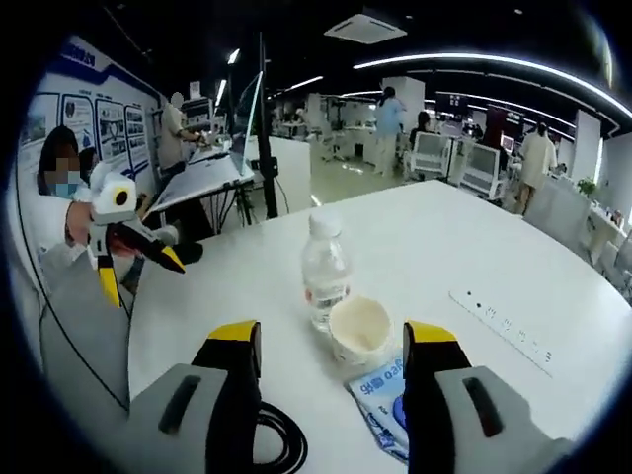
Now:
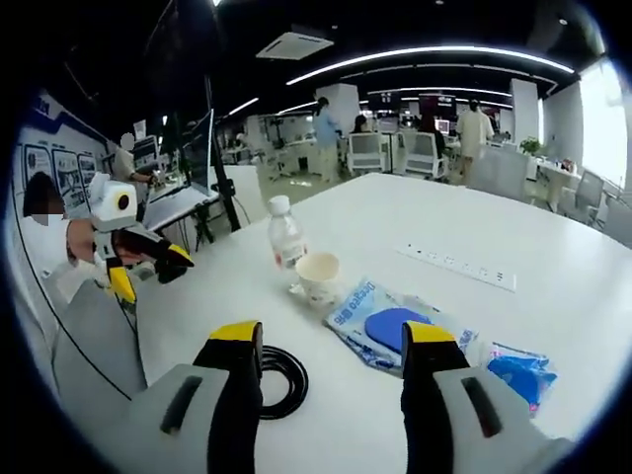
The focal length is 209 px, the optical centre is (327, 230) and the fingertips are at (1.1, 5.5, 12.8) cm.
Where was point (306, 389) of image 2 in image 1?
[302, 461]
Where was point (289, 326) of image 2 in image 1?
[303, 376]
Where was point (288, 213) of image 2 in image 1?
[336, 238]
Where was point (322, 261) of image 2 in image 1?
[365, 310]
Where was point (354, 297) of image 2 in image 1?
[393, 365]
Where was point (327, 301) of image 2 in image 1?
[358, 363]
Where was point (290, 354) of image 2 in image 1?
[292, 419]
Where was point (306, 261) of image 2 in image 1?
[346, 308]
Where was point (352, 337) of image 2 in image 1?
[374, 414]
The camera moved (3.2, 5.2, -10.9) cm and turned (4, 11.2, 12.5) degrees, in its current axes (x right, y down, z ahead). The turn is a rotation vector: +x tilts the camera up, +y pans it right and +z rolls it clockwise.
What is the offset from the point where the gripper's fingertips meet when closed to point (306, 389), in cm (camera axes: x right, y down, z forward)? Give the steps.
Match in image 1: (302, 461)
Lens distortion: too large to triangulate
Depth by eye ~ 19.9 cm
Right of the camera ~ -2.6 cm
Down from the camera ~ 19.4 cm
From the fingertips = (right, down, depth) - fingertips = (-2.6, 19.4, 19.9) - (1.1, 5.5, 12.8) = (-3.7, 13.9, 7.1) cm
Between the fingers? no
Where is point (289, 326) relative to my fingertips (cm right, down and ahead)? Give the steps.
Match in image 1: (303, 376)
Lens distortion: too large to triangulate
Depth by eye ~ 30.5 cm
Right of the camera ~ -6.0 cm
Down from the camera ~ 15.4 cm
From the fingertips = (right, down, depth) - fingertips = (-6.0, 15.4, 30.5) - (1.1, 5.5, 12.8) = (-7.1, 9.9, 17.7) cm
Between the fingers? no
